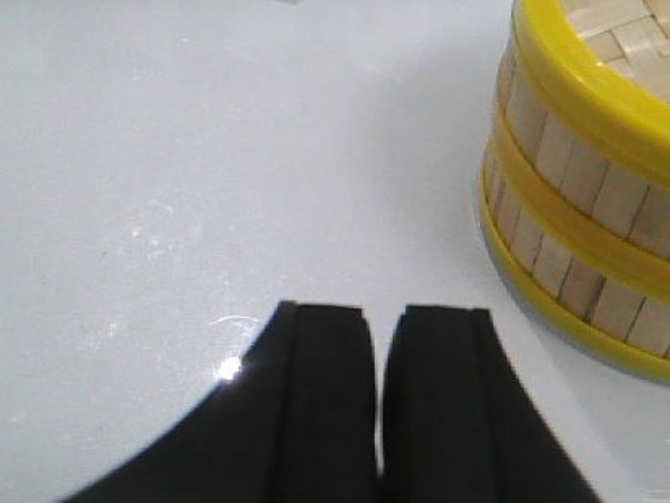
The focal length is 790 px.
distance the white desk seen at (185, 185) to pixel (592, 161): 9.2 inches
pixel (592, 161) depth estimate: 12.3 inches
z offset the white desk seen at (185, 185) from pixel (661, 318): 4.3 inches
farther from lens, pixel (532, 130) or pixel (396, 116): pixel (396, 116)
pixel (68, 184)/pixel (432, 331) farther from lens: pixel (68, 184)
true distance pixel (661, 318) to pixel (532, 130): 3.9 inches
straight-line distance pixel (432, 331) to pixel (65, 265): 13.5 inches
